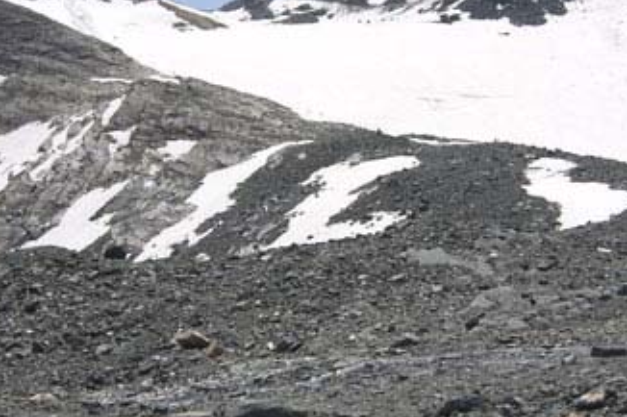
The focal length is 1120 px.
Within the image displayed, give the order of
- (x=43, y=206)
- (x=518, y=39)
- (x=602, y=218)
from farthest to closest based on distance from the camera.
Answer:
(x=518, y=39), (x=43, y=206), (x=602, y=218)

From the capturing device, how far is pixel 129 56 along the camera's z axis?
205 feet

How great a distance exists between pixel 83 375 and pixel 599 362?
29.4 feet

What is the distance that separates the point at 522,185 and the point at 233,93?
83.0 feet

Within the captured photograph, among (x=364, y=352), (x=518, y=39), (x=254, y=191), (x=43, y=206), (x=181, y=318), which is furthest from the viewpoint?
(x=518, y=39)

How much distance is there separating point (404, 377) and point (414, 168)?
1719 centimetres

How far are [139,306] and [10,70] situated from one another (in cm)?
3840

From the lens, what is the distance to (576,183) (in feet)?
101

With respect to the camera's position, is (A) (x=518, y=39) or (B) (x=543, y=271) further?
(A) (x=518, y=39)

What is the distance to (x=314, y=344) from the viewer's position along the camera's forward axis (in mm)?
19448

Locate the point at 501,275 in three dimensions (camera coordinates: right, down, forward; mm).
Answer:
(3756, 1350, 22472)

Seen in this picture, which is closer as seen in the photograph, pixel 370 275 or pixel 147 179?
pixel 370 275

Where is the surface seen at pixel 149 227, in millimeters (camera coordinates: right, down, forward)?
(-5721, 673, 39047)

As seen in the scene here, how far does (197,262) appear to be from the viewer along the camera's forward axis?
25838 millimetres

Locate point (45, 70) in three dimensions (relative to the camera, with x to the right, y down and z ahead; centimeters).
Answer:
(-1371, -707, 5748)

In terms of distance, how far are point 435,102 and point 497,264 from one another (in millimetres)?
39184

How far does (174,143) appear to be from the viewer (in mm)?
46384

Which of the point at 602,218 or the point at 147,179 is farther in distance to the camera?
the point at 147,179

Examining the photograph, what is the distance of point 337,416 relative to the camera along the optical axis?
568 inches

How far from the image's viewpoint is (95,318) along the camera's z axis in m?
22.2

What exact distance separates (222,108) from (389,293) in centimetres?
2963

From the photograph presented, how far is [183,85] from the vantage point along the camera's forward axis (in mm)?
52654

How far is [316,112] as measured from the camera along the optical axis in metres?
57.0
